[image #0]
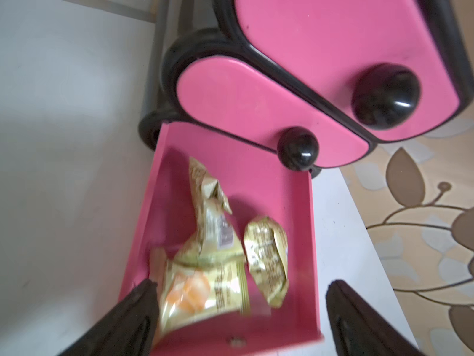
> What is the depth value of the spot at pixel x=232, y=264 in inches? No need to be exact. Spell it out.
Six inches
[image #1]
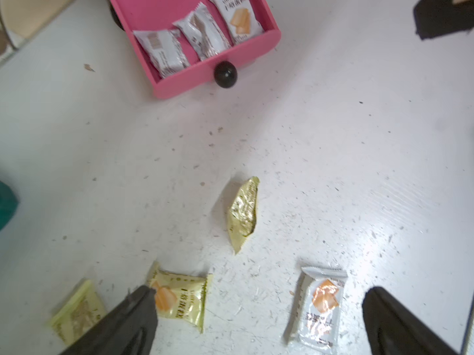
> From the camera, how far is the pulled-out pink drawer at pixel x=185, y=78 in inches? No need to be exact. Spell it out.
Eleven inches
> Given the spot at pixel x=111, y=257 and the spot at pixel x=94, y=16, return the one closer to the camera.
The spot at pixel x=111, y=257
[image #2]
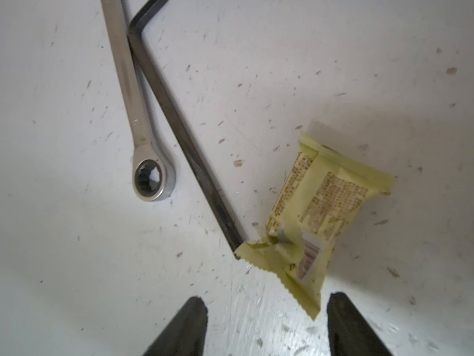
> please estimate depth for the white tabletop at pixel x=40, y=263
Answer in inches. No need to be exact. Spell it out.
Nine inches
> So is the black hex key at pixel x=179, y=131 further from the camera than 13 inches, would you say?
No
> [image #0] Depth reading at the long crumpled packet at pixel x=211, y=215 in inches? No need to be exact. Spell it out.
Six inches
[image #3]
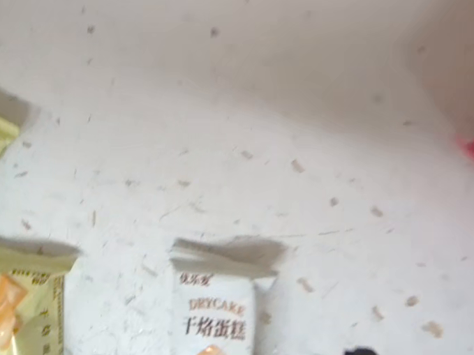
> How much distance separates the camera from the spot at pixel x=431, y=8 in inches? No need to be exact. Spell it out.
Nine inches
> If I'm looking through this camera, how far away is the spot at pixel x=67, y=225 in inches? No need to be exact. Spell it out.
Ten inches
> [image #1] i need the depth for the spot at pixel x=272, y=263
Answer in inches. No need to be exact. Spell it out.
Ten inches
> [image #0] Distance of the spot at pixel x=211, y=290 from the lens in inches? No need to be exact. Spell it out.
Five inches
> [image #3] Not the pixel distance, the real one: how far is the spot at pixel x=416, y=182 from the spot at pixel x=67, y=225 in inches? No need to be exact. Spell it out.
Seven inches
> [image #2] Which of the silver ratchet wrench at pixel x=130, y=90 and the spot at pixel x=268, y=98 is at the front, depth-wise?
The spot at pixel x=268, y=98
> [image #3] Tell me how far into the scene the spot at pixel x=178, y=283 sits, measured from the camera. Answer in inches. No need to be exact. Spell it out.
Nine inches
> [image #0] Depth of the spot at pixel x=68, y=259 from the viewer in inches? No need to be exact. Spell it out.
Five inches
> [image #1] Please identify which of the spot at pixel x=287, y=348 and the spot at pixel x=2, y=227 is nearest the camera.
The spot at pixel x=287, y=348
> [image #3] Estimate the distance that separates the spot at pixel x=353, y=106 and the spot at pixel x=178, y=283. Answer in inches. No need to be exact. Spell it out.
Five inches
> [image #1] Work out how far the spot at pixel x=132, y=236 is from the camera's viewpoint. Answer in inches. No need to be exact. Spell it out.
Eleven inches
